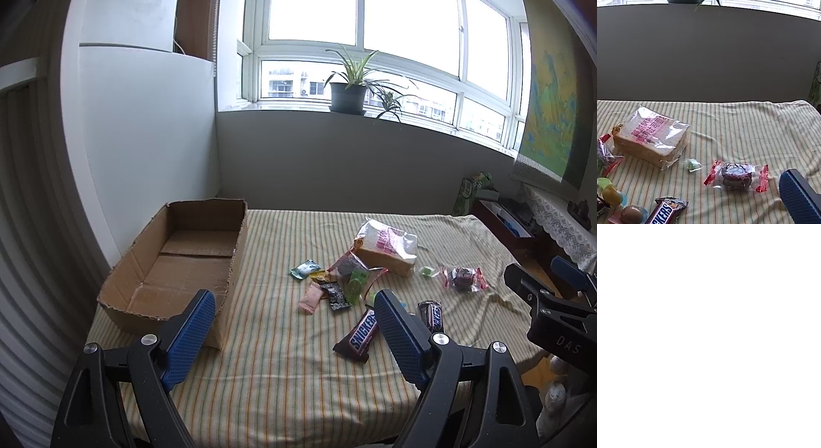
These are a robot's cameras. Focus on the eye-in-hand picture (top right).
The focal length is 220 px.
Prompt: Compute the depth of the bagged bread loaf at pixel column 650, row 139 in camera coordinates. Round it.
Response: 0.33m

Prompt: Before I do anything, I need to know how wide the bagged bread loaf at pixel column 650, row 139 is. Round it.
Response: 0.11m

